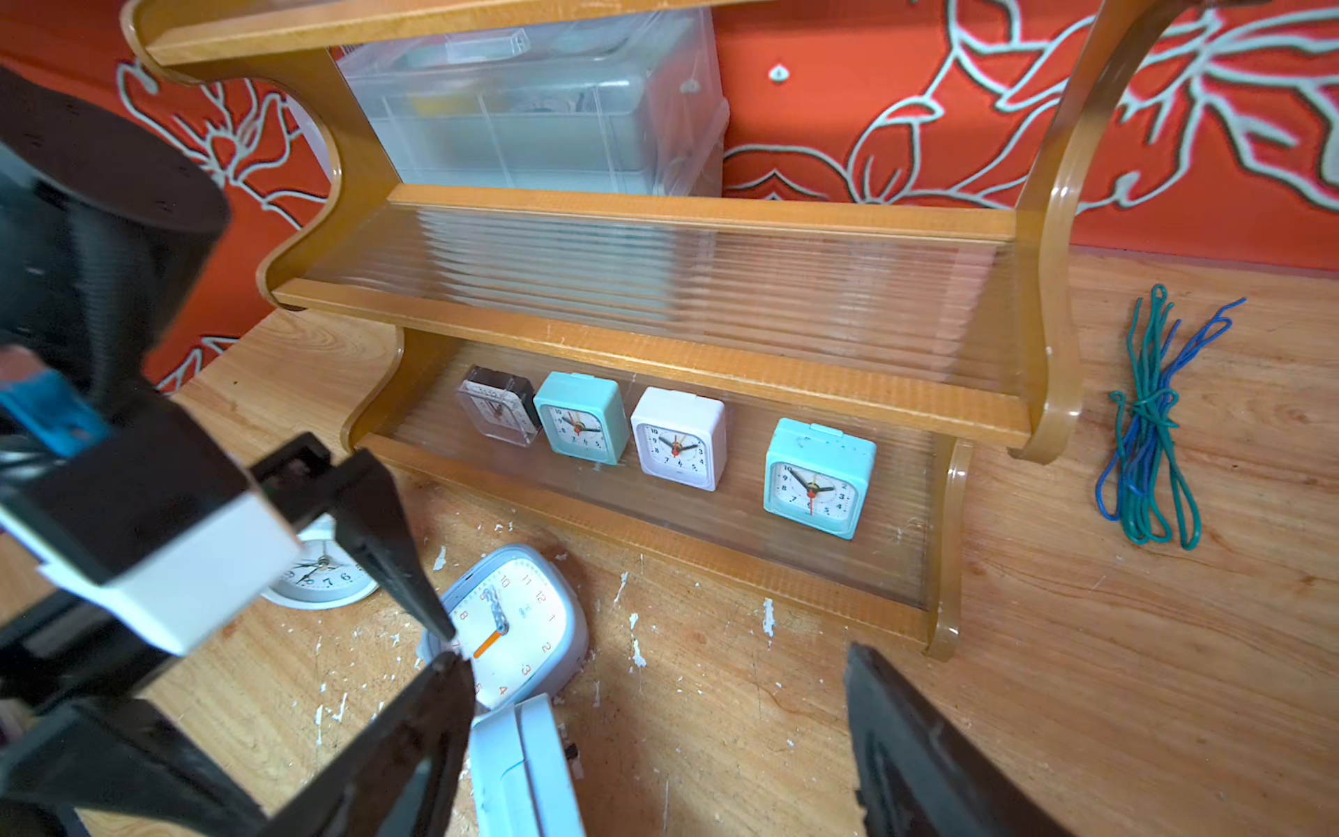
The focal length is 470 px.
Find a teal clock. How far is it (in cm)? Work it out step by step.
Position in the image: (820, 463)
Edges: (802, 522), (831, 428)
Size in the image = √((831 - 802)² + (522 - 428)²) = 98 px
Real size ≈ 6.3 cm
Distance = focal length · real size / size in the image = 470 · 6.3 / 98 = 30.2 cm
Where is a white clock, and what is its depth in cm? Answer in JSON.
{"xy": [323, 582], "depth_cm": 34.7}
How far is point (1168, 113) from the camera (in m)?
0.387
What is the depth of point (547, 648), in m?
0.295
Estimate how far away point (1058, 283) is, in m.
0.200
